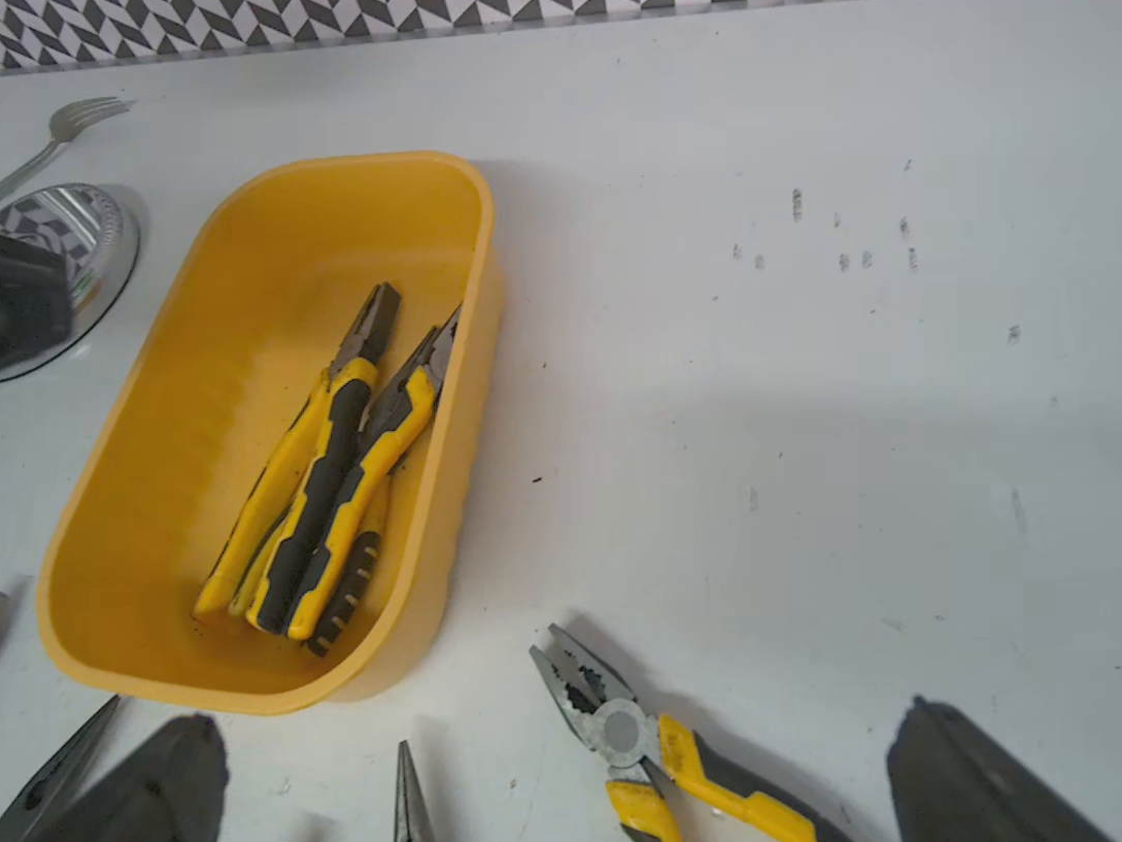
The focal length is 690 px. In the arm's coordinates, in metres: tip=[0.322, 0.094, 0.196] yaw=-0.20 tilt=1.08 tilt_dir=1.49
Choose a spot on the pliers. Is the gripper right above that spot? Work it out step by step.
Pliers: pixel (644, 742)
Going straight down, the gripper lands at: (625, 803)
Error right in the picture ≈ 0.009 m
Error up in the picture ≈ 0.018 m
Picture right, in the arm's axes = (cos(yaw), sin(yaw)) = (cos(-0.20), sin(-0.20)) = (0.980, -0.199)
Picture up, in the arm's axes = (-sin(yaw), cos(yaw)) = (0.199, 0.980)
Move = error right × picture right + error up × picture up = 0.009 × (0.980, -0.199) + 0.018 × (0.199, 0.980) = (0.012, 0.016) m
Target = tip + move = (0.322, 0.094) + (0.012, 0.016) = (0.334, 0.110) m
Length of the move = √(0.012² + 0.016²) = 0.02000 m
Lined up (within 0.02 m)? 0.02000 ≥ 0.02, so no
